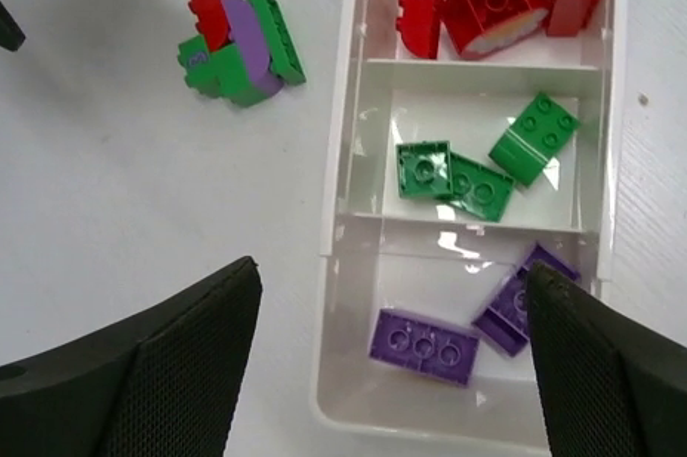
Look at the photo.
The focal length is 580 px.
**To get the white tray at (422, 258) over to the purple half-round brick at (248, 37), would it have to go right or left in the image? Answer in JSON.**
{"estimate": "left"}

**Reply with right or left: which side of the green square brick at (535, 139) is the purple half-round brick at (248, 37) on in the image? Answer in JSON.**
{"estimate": "left"}

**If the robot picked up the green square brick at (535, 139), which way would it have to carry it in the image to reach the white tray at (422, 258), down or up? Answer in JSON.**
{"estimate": "down"}

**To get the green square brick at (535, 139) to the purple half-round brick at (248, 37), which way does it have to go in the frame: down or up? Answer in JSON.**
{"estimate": "up"}

